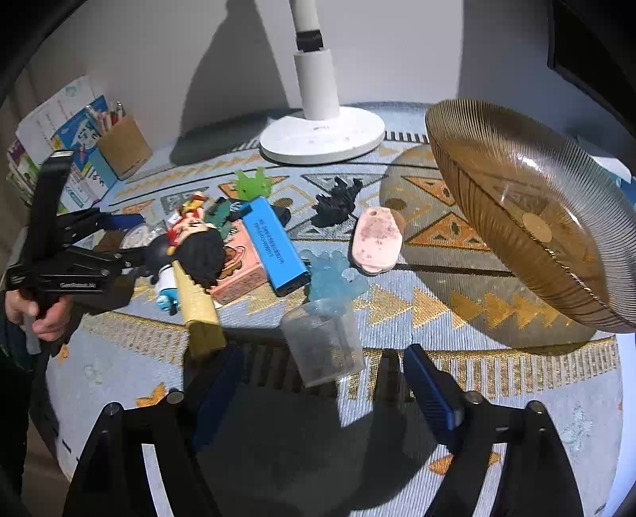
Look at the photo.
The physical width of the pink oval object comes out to 3.3 cm.
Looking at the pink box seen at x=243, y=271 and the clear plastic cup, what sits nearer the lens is the clear plastic cup.
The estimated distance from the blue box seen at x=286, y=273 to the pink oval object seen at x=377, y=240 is 6.4 cm.
